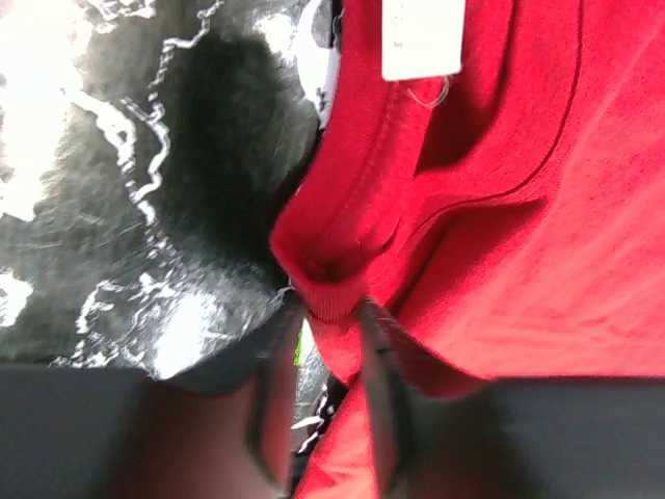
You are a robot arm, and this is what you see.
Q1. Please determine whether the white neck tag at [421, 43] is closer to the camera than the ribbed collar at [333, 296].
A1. Yep

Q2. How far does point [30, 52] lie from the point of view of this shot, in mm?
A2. 85 mm

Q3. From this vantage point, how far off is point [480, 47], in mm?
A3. 110 mm

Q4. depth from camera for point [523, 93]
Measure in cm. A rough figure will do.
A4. 12 cm

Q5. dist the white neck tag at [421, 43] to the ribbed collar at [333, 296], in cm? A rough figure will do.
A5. 8 cm

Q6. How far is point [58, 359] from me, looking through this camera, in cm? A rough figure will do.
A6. 13 cm

